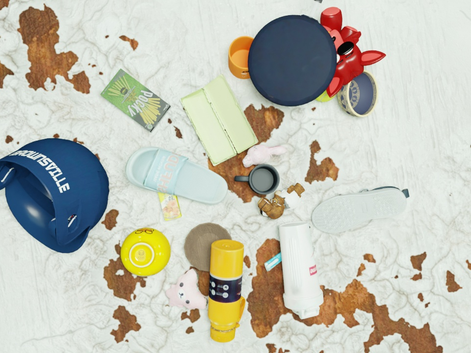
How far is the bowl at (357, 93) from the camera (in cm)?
110.2
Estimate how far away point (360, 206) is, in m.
1.050
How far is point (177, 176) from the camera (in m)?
1.009
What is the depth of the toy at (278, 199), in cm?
108.1
